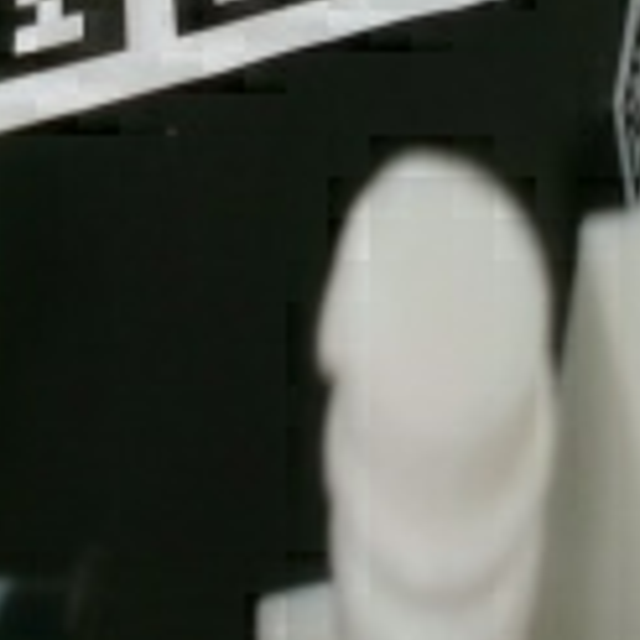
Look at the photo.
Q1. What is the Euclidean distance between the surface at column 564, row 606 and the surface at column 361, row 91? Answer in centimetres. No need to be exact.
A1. 15 centimetres

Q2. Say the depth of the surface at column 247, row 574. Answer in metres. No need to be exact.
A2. 0.17 metres

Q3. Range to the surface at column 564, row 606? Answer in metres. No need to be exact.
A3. 0.08 metres

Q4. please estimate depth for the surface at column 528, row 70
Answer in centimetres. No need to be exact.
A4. 22 centimetres

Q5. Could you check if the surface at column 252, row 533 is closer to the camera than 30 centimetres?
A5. yes

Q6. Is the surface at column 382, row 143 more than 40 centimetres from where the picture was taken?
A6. no

